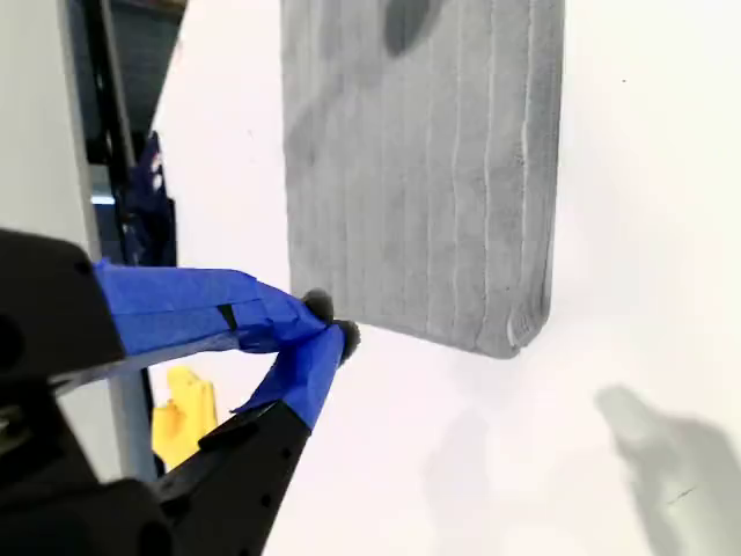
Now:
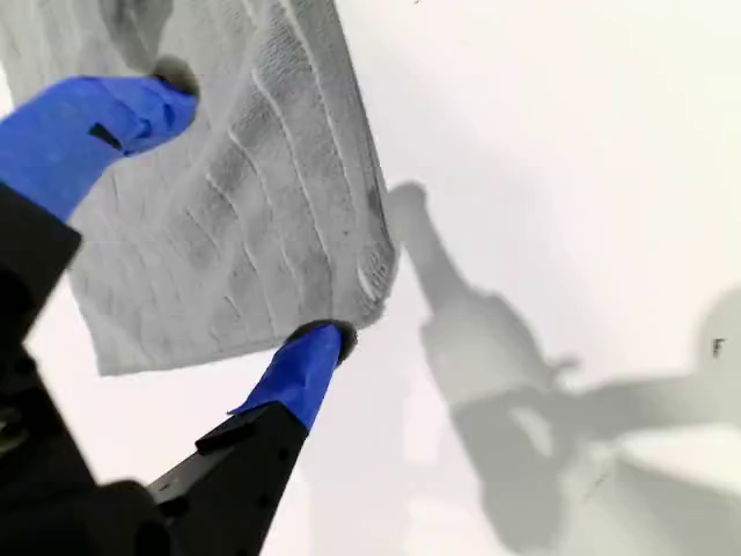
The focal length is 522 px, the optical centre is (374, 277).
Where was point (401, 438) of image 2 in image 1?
[519, 421]
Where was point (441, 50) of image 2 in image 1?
[628, 121]
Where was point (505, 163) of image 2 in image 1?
[662, 221]
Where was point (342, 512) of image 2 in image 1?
[455, 468]
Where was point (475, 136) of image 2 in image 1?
[641, 194]
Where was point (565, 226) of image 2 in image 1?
[703, 282]
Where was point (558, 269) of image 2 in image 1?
[689, 316]
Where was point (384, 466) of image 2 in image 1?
[500, 440]
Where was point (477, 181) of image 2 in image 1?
[634, 230]
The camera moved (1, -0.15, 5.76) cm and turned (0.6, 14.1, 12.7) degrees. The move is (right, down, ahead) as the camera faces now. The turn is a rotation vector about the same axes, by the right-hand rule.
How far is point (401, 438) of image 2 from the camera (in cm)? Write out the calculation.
In image 1: (519, 421)
Lens distortion: small
With the camera's turn undone = (519, 421) rotated by (-0.6, -14.1, -12.7) degrees = (415, 400)
Disparity in y = 400 - 438 = -38 px
Pixels from centre = 400 - 277 = 123 px
Depth = (focal length * move down - pixels from centre * move ahead) / disparity = (522 * (-0.15) - 123 * 5.76) / (-38) = (-78.3 - 708.48) / (-38) = -786.78 / (-38) = 20.7 cm
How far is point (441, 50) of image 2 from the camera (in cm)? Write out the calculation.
In image 1: (628, 121)
Lens distortion: small
With the camera's turn undone = (628, 121) rotated by (-0.6, -14.1, -12.7) degrees = (448, 104)
Disparity in y = 104 - 50 = 54 px
Pixels from centre = 104 - 277 = -173 px
Depth = (focal length * move down - pixels from centre * move ahead) / disparity = (522 * (-0.15) - (-173) * 5.76) / 54 = (-78.3 - (-996.48)) / 54 = 918.18 / 54 = 17.0 cm
